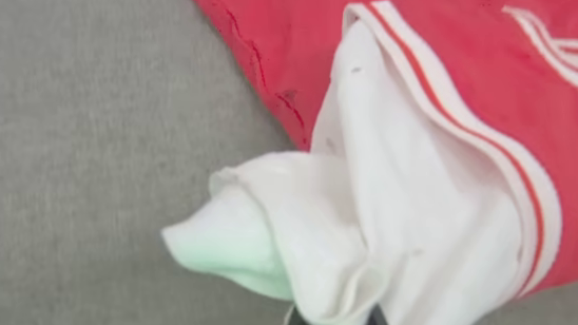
Prompt: How much farther away does pixel column 22, row 92 sit than pixel column 79, row 297 in centimetres?
Response: Pixel column 22, row 92 is 6.3 cm farther back.

Prompt: Estimate, in the real 3D scene, the distance from pixel column 22, row 92 to pixel column 63, row 199. (in centimetres)
Response: Estimated: 6.7 cm.

Prompt: checking depth order, pixel column 244, row 324 or pixel column 229, row 83 nearer the camera?
Response: I'd say pixel column 244, row 324.

